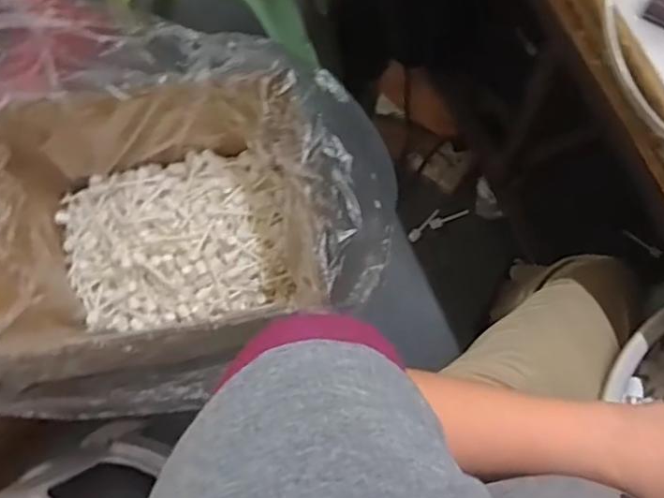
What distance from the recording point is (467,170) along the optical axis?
3.709ft

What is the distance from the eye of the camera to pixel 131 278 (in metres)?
1.072

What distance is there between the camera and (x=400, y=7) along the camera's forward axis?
0.961 m

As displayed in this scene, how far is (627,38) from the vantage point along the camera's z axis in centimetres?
46.0

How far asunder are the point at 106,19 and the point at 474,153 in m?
0.582

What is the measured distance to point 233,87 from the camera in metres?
0.770

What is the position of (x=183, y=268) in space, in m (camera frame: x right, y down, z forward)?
(-0.231, 0.028, 1.034)

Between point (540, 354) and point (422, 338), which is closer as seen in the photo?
point (540, 354)

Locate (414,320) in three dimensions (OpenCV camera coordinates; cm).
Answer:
(14.8, 12.3, 105.5)

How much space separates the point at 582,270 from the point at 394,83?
1.959 ft

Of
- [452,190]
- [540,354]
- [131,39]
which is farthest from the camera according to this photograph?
[452,190]

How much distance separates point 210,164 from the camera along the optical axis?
1.040m

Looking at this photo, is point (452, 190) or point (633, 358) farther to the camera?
point (452, 190)

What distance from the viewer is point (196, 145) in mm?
1019

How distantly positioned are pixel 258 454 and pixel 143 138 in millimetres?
809

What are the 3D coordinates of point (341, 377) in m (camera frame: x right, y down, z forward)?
(0.005, 0.049, 0.239)

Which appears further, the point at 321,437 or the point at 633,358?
the point at 633,358

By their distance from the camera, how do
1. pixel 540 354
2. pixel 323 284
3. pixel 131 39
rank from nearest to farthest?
1. pixel 540 354
2. pixel 323 284
3. pixel 131 39

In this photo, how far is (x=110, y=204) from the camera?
41.78 inches

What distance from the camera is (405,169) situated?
1.172 meters

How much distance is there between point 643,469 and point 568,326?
25.6 cm

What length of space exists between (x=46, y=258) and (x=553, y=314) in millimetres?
733

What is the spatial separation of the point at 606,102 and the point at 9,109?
27.53 inches
